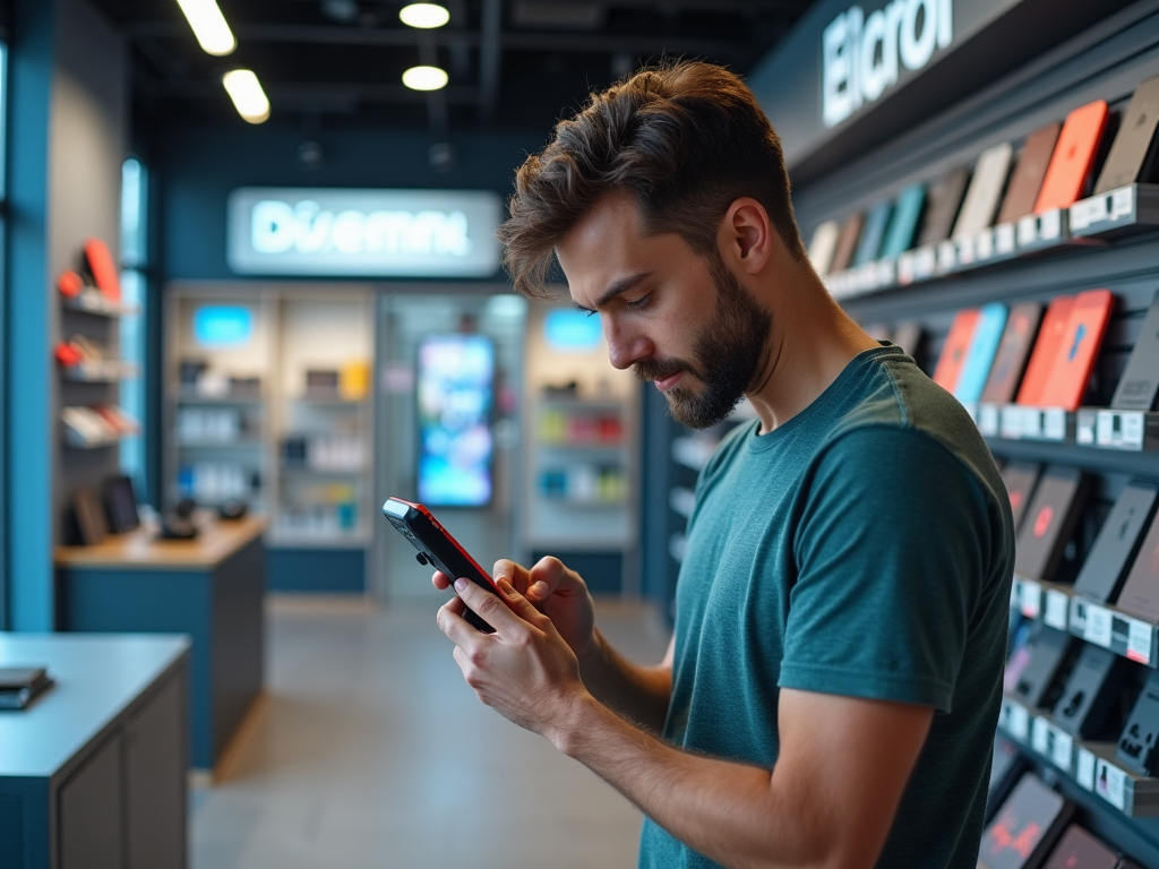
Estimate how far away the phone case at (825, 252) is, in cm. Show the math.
Edge pixels: (835, 221), (819, 275)
True size ≈ 24.7 cm
Size in pixels = √((835 - 819)² + (275 - 221)²) = 56 px
Focal length ≈ 980 px
Distance from the camera = focal length · true size / size in pixels = 980 · 24.7 / 56 = 432.2 cm
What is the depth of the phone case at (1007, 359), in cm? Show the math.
Edge pixels: (1030, 302), (996, 403)
True size ≈ 30.1 cm
Size in pixels = √((1030 - 996)² + (403 - 302)²) = 107 px
Distance from the camera = focal length · true size / size in pixels = 980 · 30.1 / 107 = 275.7 cm
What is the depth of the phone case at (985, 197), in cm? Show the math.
Edge pixels: (1001, 143), (968, 237)
True size ≈ 29.6 cm
Size in pixels = √((1001 - 968)² + (237 - 143)²) = 100 px
Distance from the camera = focal length · true size / size in pixels = 980 · 29.6 / 100 = 290.1 cm
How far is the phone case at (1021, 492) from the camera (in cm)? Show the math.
Edge pixels: (1039, 464), (1016, 532)
True size ≈ 20.1 cm
Size in pixels = √((1039 - 1016)² + (532 - 464)²) = 72 px
Distance from the camera = focal length · true size / size in pixels = 980 · 20.1 / 72 = 273.6 cm
